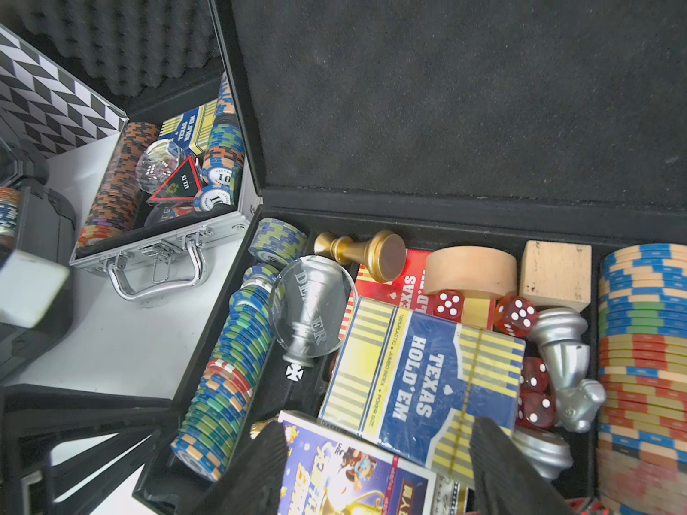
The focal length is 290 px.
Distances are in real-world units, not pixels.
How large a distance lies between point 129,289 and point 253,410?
0.192m

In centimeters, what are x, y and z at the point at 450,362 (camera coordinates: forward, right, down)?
(14.5, 5.5, 5.1)

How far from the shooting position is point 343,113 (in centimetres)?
19.6

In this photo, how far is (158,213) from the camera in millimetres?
325

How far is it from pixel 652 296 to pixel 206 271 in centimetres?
31.1

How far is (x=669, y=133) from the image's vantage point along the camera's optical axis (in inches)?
5.52

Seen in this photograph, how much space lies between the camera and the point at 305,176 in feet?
0.754

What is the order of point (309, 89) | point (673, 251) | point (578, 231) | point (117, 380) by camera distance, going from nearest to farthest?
point (673, 251)
point (578, 231)
point (309, 89)
point (117, 380)

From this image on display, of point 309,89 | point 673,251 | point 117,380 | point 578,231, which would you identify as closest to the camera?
point 673,251

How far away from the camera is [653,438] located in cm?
11.0

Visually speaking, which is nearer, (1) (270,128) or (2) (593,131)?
(2) (593,131)

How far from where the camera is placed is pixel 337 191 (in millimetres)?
218

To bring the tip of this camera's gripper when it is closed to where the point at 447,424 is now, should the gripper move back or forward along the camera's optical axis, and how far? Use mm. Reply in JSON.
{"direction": "forward", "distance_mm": 41}

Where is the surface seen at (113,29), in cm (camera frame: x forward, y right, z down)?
(31.8, -23.9, -22.1)

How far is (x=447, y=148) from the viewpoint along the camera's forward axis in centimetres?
18.1

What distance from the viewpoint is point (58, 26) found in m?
0.309

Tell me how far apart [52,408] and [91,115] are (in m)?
0.435

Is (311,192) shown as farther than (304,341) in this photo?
Yes

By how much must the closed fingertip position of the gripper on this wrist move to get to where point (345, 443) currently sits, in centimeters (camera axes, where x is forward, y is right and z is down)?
(5.2, -0.3, 3.6)

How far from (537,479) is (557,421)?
0.109 meters

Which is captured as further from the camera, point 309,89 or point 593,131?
point 309,89

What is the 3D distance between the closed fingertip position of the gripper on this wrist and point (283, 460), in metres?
0.026

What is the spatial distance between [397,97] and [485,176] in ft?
0.234

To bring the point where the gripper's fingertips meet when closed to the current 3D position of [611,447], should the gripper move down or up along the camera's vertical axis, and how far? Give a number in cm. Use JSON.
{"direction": "down", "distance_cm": 2.6}

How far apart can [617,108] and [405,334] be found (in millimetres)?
154

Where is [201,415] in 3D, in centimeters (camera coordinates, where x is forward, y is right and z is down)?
(18.4, -9.0, 9.4)

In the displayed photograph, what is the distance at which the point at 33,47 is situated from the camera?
1.025 feet
